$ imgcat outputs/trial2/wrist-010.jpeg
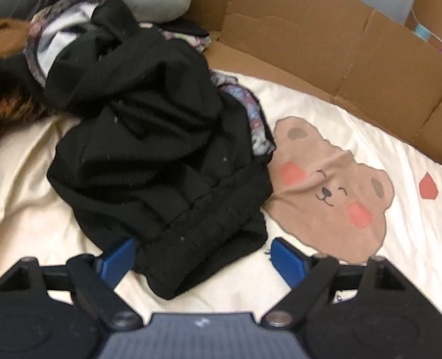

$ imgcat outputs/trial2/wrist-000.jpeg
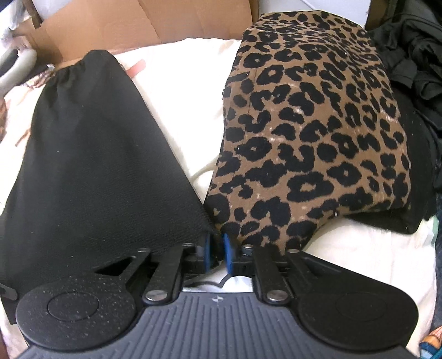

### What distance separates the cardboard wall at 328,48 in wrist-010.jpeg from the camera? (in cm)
The cardboard wall at 328,48 in wrist-010.jpeg sits about 45.7 centimeters away.

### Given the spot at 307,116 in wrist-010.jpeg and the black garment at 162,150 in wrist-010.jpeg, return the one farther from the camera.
Probably the spot at 307,116 in wrist-010.jpeg.

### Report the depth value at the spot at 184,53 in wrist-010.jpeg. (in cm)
Close to 24.5 centimeters.

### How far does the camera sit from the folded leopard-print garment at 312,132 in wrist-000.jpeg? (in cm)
Approximately 15.5 centimeters.

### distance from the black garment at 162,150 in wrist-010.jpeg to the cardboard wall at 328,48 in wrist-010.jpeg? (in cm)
My estimate is 43.2 centimeters.

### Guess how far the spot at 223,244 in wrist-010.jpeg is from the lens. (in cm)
The spot at 223,244 in wrist-010.jpeg sits about 24.1 centimeters away.

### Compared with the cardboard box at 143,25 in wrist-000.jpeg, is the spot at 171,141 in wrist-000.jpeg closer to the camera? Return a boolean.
True

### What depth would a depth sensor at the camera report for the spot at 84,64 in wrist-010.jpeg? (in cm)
20.5 centimeters or so.

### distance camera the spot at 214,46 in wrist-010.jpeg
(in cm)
Roughly 55.5 centimeters.

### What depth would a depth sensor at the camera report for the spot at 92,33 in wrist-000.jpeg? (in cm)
The depth is 40.4 centimeters.

